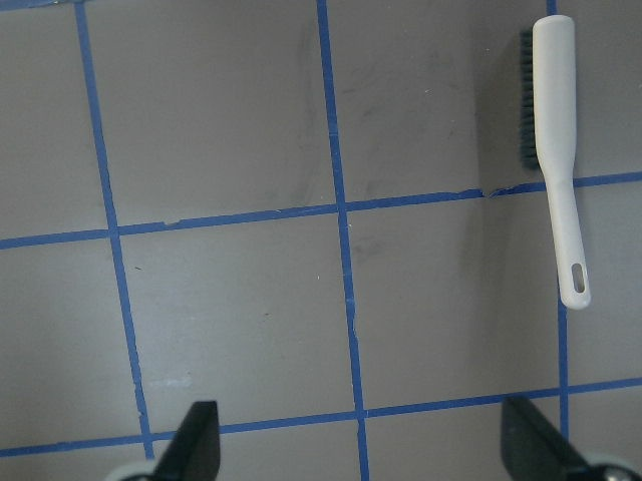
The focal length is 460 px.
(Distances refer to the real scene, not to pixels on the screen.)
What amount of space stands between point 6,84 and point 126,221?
18.1 cm

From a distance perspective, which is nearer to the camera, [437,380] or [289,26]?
[289,26]

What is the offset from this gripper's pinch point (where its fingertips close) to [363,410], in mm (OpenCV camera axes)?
(31, 139, 373)

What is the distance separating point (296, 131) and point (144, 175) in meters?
0.17

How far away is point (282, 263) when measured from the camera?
50.6 cm

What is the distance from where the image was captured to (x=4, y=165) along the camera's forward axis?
48.0 centimetres

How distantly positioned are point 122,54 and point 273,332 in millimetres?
330

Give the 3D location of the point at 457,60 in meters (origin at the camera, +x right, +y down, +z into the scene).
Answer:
(0.136, -0.184, 0.481)

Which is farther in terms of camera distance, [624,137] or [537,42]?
[624,137]

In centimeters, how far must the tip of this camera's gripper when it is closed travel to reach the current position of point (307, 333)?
36.3

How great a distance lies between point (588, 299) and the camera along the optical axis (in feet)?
1.42

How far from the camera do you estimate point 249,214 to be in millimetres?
497

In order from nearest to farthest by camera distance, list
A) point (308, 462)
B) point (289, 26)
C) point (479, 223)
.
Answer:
1. point (289, 26)
2. point (479, 223)
3. point (308, 462)

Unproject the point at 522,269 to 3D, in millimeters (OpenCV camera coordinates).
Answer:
(217, 35, 515)

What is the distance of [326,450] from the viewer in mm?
539

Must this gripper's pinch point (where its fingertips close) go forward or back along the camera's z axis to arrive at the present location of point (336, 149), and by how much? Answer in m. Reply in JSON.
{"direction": "forward", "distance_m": 0.330}

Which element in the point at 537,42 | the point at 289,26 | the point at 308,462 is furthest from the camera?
the point at 308,462

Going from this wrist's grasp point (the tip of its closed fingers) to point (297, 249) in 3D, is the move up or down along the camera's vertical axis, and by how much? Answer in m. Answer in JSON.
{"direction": "up", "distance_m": 0.047}

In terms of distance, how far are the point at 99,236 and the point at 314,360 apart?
0.883ft

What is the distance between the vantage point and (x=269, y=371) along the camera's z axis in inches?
20.60

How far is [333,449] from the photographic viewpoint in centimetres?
53.9

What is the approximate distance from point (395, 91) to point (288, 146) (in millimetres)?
126

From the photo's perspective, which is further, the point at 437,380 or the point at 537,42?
the point at 437,380

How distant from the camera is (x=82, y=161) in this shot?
0.48 m

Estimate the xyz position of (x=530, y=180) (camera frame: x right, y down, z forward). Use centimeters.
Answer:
(21.9, -6.1, 50.1)

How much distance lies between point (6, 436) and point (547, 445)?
2.011 ft

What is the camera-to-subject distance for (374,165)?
1.619ft
